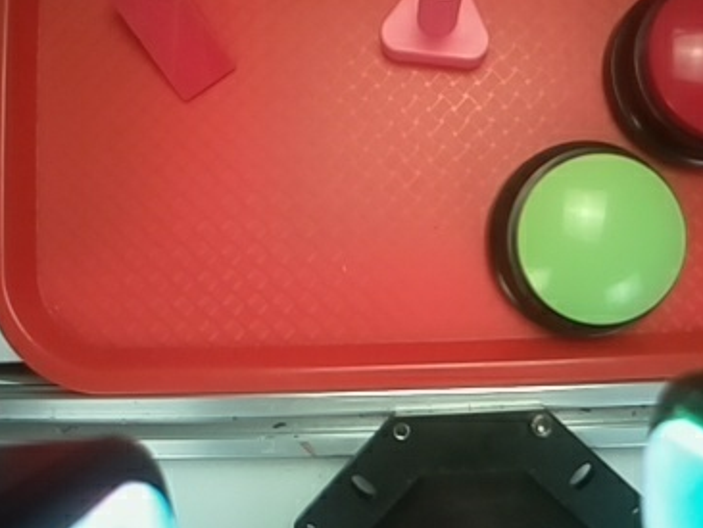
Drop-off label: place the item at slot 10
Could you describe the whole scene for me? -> A red tray with a rounded corner holds a green dome button, part of a red dome button, a flat red piece and a pink object with a rounded triangular base. Below the tray are a metal rail and a black bracket-like part with holes. Dark, blurry shapes with bright cyan-white areas poke in at the bottom corners.
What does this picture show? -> It shows a red tray holding two dome-shaped buttons and a couple of red and pink objects, seen from a camera above some robot hardware.
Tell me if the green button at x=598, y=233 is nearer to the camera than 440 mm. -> Yes.
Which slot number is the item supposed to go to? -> The item should go to slot 10.
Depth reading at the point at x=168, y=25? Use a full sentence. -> In this image, the depth of the point at x=168, y=25 is roughly 294 mm.
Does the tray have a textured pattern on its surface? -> Yes, a woven-looking texture shows on the tray's surface.
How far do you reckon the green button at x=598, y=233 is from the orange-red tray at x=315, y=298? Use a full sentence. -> Measured point to point, the green button at x=598, y=233 and the orange-red tray at x=315, y=298 are 129 mm apart.
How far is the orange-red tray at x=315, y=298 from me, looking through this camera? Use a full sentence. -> The distance from the camera to the orange-red tray at x=315, y=298 is 297 mm.
